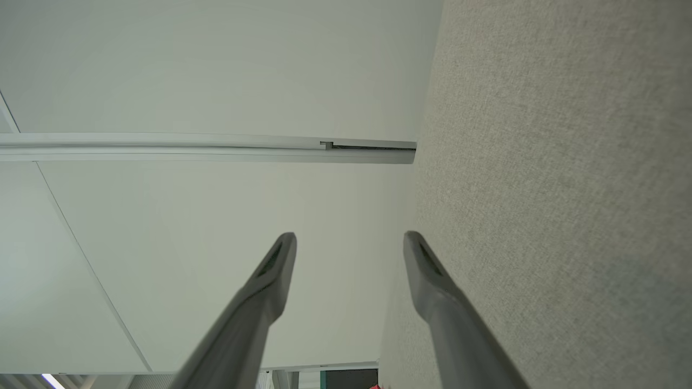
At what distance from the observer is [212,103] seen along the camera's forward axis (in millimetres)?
641

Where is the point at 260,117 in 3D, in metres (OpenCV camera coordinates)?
(-0.210, -0.244, 0.663)

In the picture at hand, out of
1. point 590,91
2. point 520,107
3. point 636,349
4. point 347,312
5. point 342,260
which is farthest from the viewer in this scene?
point 347,312

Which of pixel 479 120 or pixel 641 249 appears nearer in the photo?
pixel 641 249

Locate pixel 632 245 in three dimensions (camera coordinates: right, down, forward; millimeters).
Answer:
(121, 12, 107)

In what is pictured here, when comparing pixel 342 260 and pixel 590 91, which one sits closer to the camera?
pixel 590 91

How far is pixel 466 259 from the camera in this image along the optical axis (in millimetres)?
232

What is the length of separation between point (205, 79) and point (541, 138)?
69.6 cm

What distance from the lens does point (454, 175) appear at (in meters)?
0.266

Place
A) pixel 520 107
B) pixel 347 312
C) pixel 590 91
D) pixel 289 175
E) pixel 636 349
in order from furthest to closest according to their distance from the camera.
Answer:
1. pixel 347 312
2. pixel 289 175
3. pixel 520 107
4. pixel 590 91
5. pixel 636 349

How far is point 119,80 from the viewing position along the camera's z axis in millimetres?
606

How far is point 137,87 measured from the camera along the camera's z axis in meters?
0.615

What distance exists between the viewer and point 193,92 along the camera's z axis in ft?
2.062

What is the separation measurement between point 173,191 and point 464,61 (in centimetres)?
76.3

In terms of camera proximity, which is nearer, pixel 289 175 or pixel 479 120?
pixel 479 120

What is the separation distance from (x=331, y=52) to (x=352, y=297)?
74.3 centimetres

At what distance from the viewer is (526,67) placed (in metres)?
0.173

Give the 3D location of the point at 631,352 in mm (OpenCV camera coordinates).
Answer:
(120, 58, 105)

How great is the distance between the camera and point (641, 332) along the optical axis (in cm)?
10.2

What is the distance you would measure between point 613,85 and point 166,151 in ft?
2.701

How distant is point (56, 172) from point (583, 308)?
3.502ft

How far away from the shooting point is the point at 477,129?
0.749 feet

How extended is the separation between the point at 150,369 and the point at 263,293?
1361mm
